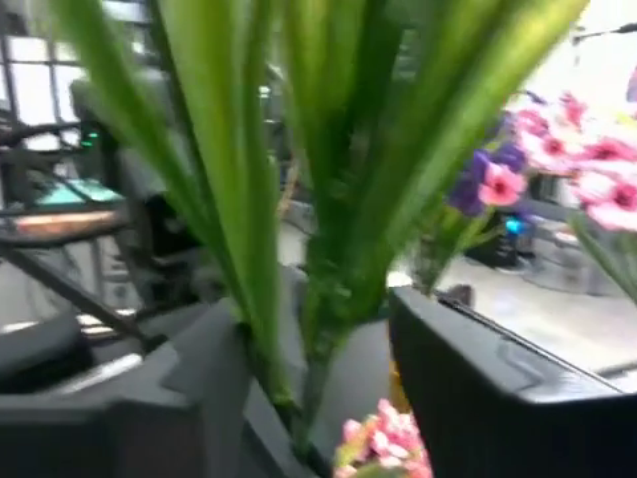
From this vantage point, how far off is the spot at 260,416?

It's roughly 0.151 metres from the lens.

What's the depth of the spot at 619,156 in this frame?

I'd estimate 0.279 metres.

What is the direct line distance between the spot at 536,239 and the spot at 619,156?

Close to 3.960 metres.

